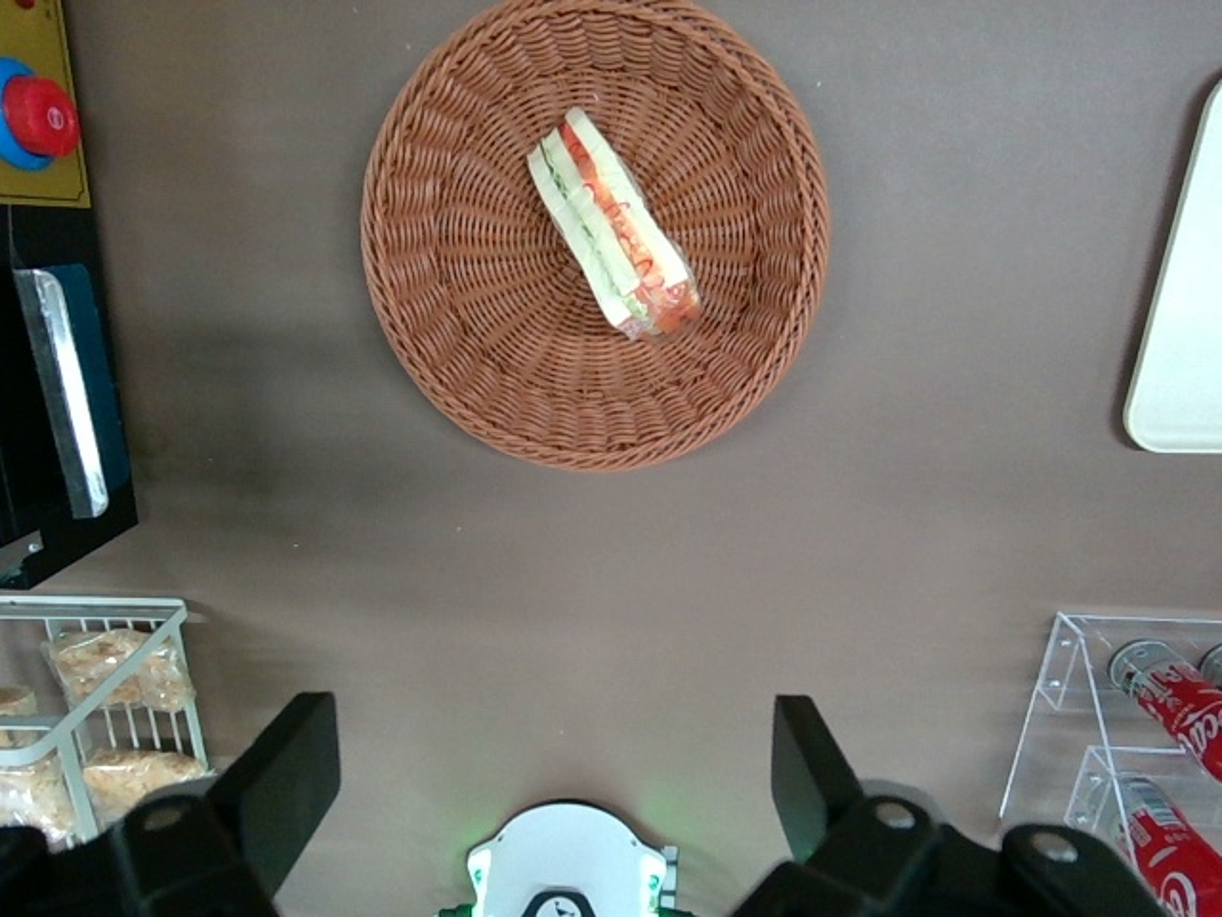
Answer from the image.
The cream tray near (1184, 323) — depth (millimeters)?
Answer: Somewhere near 525mm.
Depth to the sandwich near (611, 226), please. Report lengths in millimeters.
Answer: I'd say 420mm.
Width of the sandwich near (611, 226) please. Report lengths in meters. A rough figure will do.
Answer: It's about 0.05m across.
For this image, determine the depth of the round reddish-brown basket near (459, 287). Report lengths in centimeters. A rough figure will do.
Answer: About 52cm from the camera.
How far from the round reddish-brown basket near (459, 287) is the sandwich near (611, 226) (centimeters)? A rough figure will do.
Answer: That's roughly 14cm.
